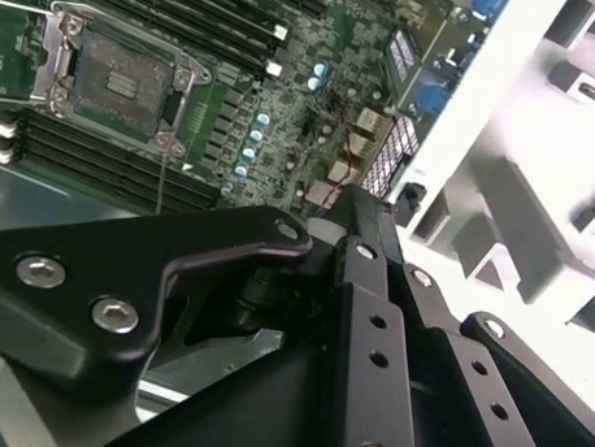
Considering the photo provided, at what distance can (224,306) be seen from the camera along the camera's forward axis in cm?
10.6

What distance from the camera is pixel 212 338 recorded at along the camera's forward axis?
0.11 metres

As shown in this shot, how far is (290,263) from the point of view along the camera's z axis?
0.11 metres

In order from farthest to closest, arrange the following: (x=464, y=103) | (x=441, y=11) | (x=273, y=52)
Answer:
(x=273, y=52)
(x=441, y=11)
(x=464, y=103)

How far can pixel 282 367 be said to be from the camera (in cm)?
8.2

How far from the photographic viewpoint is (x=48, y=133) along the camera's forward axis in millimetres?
363

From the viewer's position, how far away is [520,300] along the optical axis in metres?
0.43

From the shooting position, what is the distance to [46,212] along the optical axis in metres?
0.36

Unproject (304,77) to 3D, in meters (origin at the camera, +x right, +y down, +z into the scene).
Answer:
(0.005, -0.093, 0.331)

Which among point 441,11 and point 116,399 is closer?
point 116,399

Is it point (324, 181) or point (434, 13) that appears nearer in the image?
point (434, 13)

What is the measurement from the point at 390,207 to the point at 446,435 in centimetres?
8.8

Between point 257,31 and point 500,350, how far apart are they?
26.5 centimetres

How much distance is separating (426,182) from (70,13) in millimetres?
250

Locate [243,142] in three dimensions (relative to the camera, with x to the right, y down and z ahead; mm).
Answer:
(-36, -55, 357)

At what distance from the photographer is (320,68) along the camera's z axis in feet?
1.05

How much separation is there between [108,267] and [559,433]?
0.09 metres

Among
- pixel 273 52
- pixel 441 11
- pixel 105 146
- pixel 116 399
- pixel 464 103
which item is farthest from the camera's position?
pixel 105 146

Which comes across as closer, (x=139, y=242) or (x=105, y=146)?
(x=139, y=242)

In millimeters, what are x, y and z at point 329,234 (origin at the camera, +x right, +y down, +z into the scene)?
(8, 3, 132)

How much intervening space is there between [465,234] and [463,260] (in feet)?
0.07

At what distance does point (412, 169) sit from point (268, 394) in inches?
5.39

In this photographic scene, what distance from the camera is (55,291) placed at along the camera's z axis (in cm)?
7.1
